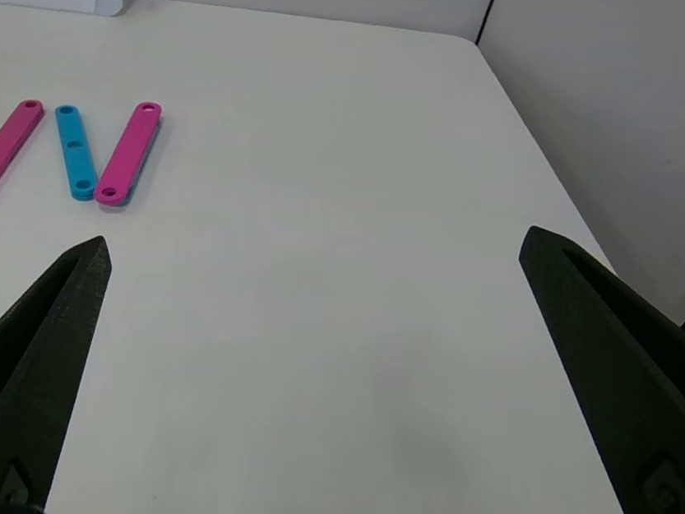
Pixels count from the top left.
> the spot at [640, 230] vs the spot at [503, 370], which is further away
Tell me briefly.
Farther: the spot at [640, 230]
> distance from camera to the spot at [472, 375]? Tell me briefly.
Close to 28.0 cm.
> Which of the spot at [172, 104] and the spot at [441, 488] is at the greater distance from the camera? Answer in a sentence.
My answer is the spot at [172, 104].
> what depth is the spot at [439, 451] at
Tell me briefly.
Maybe 24.2 cm.
